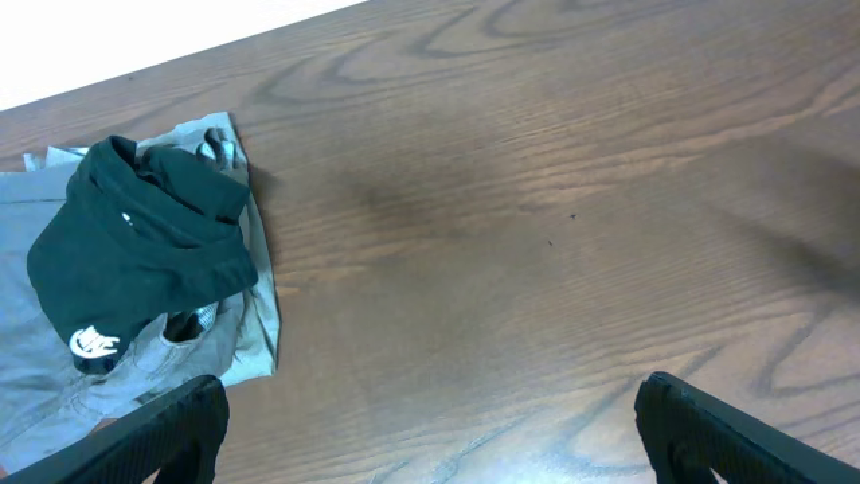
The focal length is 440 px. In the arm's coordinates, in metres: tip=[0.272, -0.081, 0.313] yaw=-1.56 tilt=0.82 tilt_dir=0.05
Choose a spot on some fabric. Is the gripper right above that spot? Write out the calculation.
Fabric: at (139, 256)
Spot straight below the gripper: (447, 405)
Offset right in the image ≈ -0.251 m
Offset up in the image ≈ 0.111 m
Image right, in the arm's axes = (cos(yaw), sin(yaw)) = (cos(-1.56), sin(-1.56)) = (0.011, -1.000)
Image up, in the arm's axes = (-sin(yaw), cos(yaw)) = (1.000, 0.011)
Move = offset right × image right + offset up × image up = -0.251 × (0.011, -1.000) + 0.111 × (1.000, 0.011) = (0.108, 0.252) m
Target = tip + move = (0.272, -0.081) + (0.108, 0.252) = (0.380, 0.171) m
Length of the move = √(0.108² + 0.252²) = 0.274 m
Lined up (within 0.02 m)? 0.274 ≥ 0.02, so no
